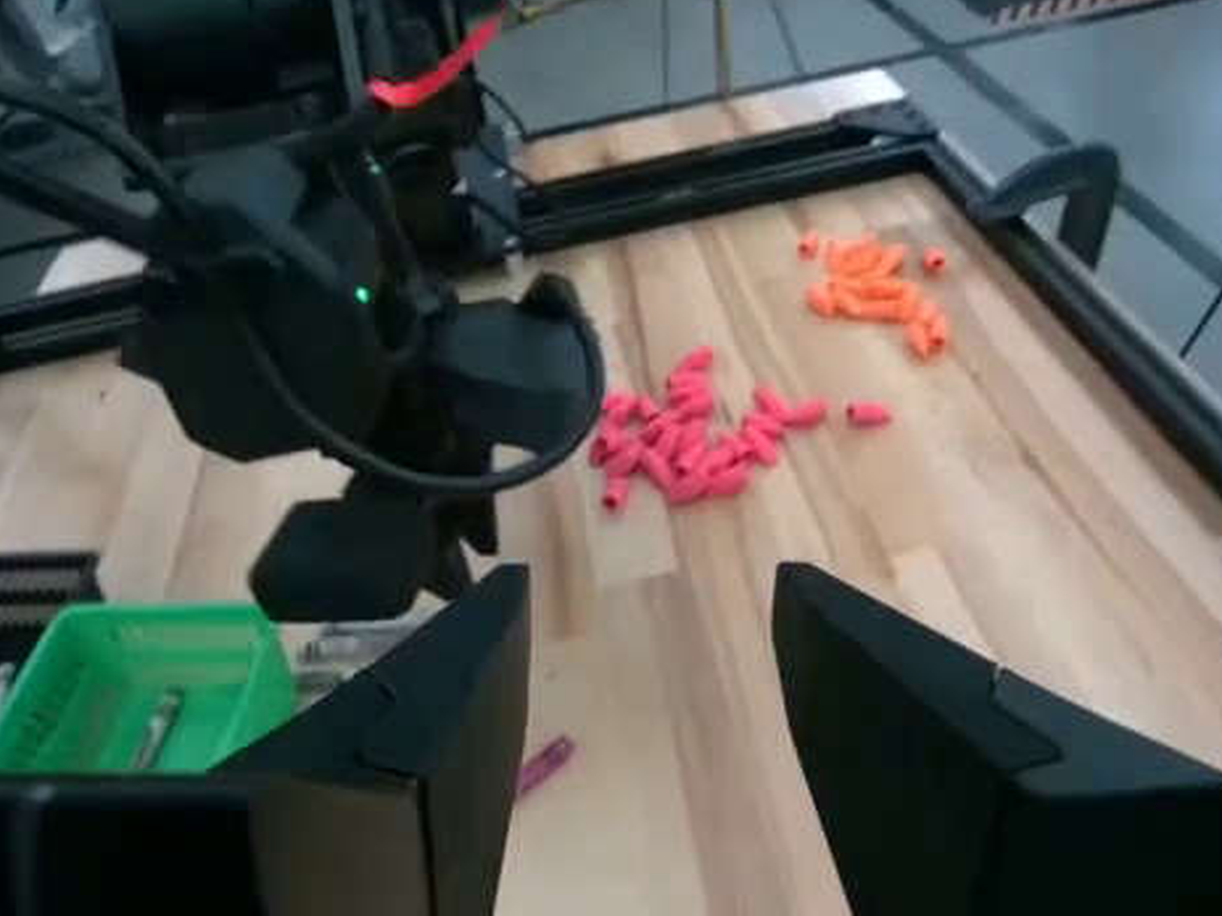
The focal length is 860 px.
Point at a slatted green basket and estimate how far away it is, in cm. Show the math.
Pixel: (120, 653)
Endpoints: (14, 688), (291, 688)
Size in pixels = 291 - 14 = 277 px
Real size ≈ 11.7 cm
Depth = focal length * real size / size in pixels = 860 * 11.7 / 277 = 36.3 cm
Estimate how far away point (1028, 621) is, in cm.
37.2
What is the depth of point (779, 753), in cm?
34.8
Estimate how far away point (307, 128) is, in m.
0.248
